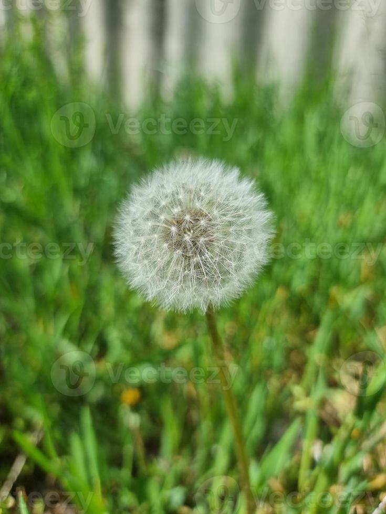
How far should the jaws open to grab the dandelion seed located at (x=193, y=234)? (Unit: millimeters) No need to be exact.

about 44 mm

